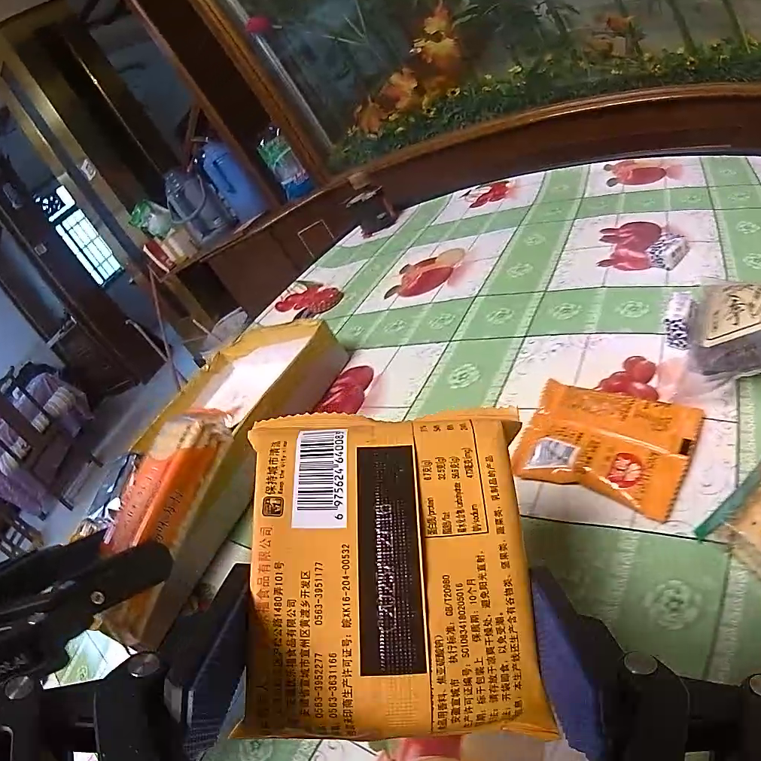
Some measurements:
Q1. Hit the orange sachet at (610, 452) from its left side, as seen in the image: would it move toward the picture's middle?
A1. No.

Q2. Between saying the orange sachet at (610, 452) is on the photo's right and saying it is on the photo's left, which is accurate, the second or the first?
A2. The first.

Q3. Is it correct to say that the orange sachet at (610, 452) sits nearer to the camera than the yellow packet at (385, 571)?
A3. No.

